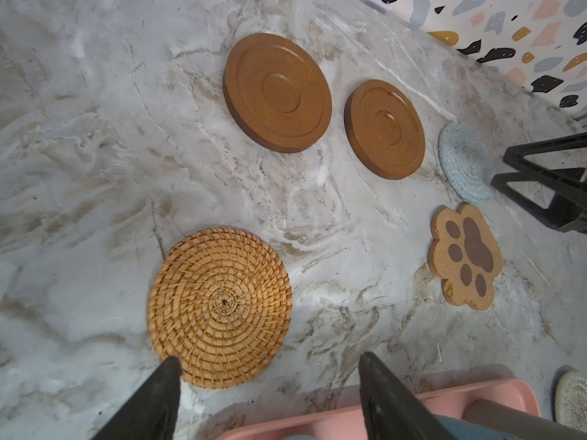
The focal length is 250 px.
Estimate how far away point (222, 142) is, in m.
0.214
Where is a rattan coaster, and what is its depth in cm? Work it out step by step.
Location: (219, 300)
Edges: (155, 276), (282, 339)
Apparent size = √((282 − 155)² + (339 − 276)²) = 142 px
Real size ≈ 10.4 cm
Distance from the camera = focal length × real size ÷ apparent size = 250 × 10.4 ÷ 142 = 18.3 cm
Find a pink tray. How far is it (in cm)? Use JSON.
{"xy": [331, 425], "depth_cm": 20.1}
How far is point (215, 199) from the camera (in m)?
0.202
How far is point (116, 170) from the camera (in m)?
0.180
